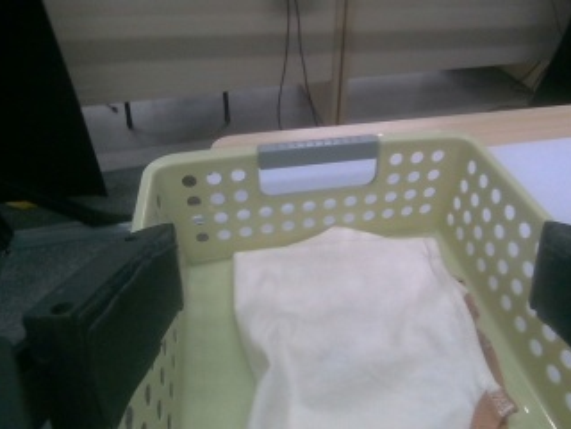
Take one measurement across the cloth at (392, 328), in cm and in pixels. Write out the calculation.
Physical span ≈ 13.6 cm
Endpoints: (239, 328), (479, 328)
Apparent span = 479 - 239 = 240 px
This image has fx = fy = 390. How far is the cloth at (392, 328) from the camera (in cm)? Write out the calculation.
Depth = focal length × physical span / apparent span = 390 × 13.6 / 240 = 22.1 cm
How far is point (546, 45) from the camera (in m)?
1.625
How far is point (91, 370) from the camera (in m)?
0.060
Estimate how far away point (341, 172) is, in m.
0.266
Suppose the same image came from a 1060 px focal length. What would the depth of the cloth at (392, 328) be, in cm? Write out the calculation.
Depth = focal length × physical span / apparent span = 1060 × 13.6 / 240 = 60.1 cm
